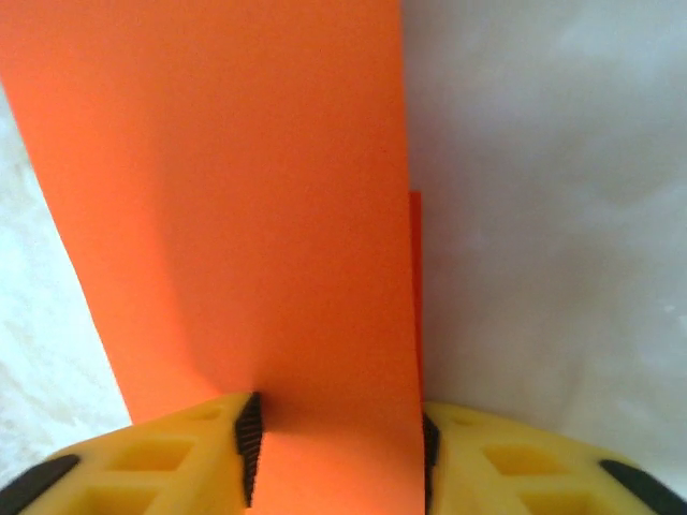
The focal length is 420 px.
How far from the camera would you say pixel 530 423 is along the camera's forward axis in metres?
0.080

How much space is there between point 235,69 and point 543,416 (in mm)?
81

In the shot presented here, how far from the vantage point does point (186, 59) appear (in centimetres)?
6.7

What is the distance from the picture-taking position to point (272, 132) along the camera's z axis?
0.066 meters

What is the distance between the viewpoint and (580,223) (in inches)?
2.41

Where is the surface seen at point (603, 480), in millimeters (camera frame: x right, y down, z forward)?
(38, 31, 59)

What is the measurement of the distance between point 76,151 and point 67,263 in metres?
0.050

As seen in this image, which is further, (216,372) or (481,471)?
(216,372)

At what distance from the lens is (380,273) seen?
0.225 ft

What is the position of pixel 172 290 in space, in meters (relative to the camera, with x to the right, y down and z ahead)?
(-0.036, 0.006, 0.091)

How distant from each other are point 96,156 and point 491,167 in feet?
0.248

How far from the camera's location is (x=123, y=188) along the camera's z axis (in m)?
0.085

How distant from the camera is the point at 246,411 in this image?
0.268ft

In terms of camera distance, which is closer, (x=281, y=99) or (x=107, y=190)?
(x=281, y=99)

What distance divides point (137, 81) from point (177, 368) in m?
0.064

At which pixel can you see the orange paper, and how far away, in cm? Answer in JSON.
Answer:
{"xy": [236, 215], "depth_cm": 7.5}

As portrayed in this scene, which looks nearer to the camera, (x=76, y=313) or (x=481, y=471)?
(x=481, y=471)

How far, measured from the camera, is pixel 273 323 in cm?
8.2
